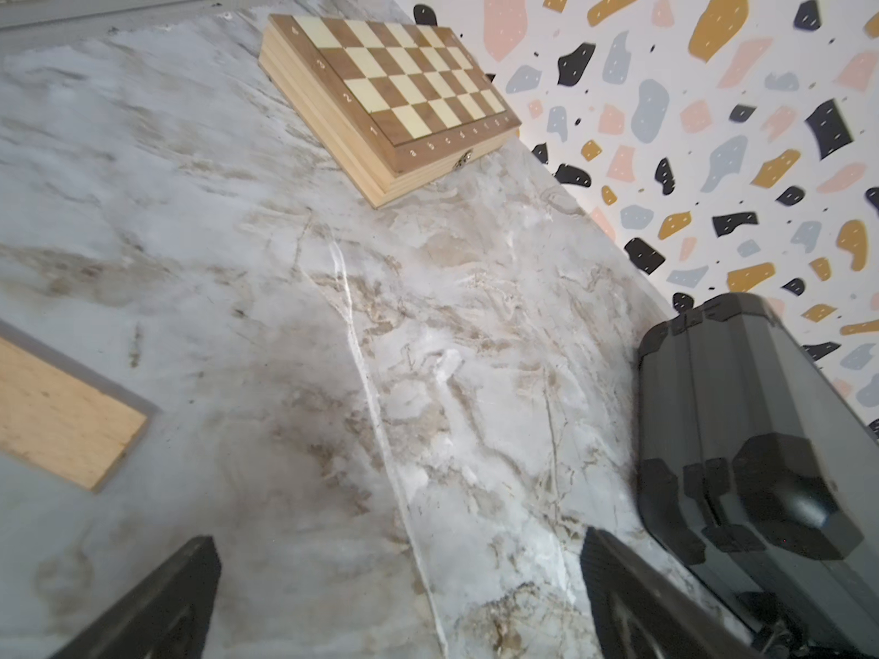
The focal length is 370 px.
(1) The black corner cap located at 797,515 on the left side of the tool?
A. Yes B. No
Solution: B
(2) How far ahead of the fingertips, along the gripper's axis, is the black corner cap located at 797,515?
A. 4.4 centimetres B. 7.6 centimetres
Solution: B
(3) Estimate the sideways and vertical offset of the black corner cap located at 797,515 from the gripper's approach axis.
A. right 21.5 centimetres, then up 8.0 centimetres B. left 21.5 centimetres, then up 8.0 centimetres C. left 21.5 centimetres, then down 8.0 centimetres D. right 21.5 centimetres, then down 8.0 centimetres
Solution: D
